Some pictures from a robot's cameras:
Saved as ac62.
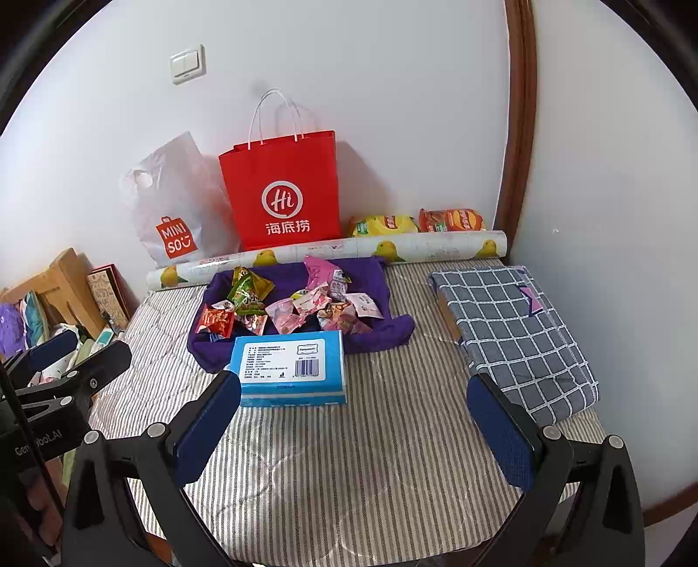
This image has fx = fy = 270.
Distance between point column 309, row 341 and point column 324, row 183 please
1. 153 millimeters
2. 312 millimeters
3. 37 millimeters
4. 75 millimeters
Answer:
2.
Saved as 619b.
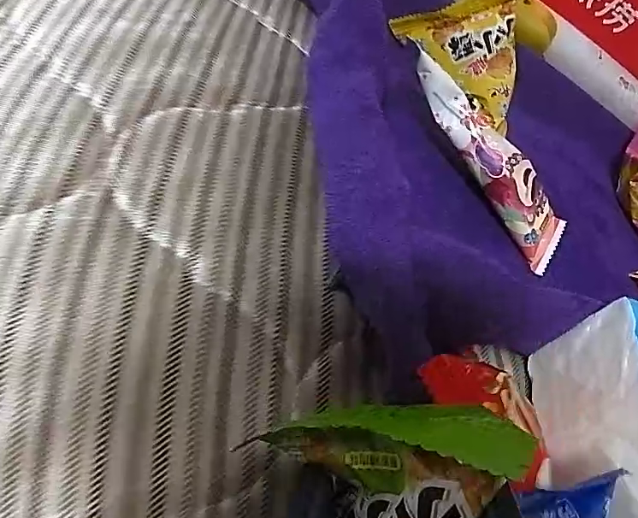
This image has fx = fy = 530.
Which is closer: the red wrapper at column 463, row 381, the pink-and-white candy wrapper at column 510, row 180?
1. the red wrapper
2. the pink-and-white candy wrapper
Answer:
1.
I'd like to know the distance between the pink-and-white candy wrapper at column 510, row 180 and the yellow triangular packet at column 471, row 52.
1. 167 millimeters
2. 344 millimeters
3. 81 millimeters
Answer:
3.
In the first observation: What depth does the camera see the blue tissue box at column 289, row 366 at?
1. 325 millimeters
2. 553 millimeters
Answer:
1.
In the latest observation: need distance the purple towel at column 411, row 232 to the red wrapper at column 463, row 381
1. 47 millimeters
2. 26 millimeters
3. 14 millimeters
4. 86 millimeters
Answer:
1.
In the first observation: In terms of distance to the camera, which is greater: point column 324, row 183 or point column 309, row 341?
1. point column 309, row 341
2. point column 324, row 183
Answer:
2.
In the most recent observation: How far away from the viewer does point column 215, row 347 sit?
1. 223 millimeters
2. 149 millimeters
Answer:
2.
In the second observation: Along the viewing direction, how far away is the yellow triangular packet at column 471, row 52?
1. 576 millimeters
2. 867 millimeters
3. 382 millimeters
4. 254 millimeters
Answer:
4.
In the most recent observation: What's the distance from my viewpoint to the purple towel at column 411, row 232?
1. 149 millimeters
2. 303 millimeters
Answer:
1.
